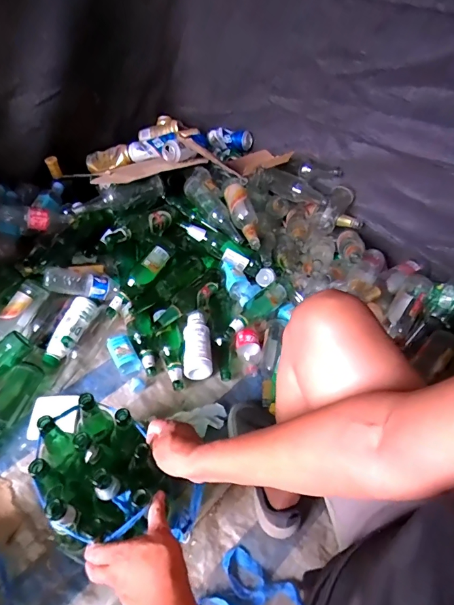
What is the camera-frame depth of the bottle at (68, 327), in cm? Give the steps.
Edges: (91, 300), (45, 364)
Physical span across the line of sight ≈ 20.8 cm
Apparent span = sqrt((91 - 45)^2 + (364 - 300)^2) = 79 px
Focal length ≈ 370 px
Distance from the camera = focal length * physical span / apparent span = 370 * 20.8 / 79 = 97.4 cm
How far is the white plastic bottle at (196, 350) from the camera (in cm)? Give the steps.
Edges: (195, 310), (199, 380)
Physical span across the line of sight ≈ 18.6 cm
Apparent span = sqrt((199 - 195)^2 + (380 - 310)^2) = 70 px
Distance from the camera = focal length * physical span / apparent span = 370 * 18.6 / 70 = 98.3 cm
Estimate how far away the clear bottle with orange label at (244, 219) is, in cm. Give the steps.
Edges: (229, 180), (257, 250)
Physical span across the line of sight ≈ 21.6 cm
Apparent span = sqrt((257 - 229)^2 + (250 - 180)^2) = 75 px
Distance from the camera = focal length * physical span / apparent span = 370 * 21.6 / 75 = 106.6 cm
